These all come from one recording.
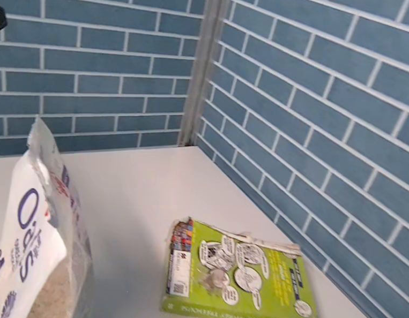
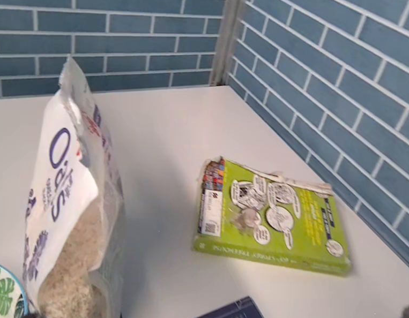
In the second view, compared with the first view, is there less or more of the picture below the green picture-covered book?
more
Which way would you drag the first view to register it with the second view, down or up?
up
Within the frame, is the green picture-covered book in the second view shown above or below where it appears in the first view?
above
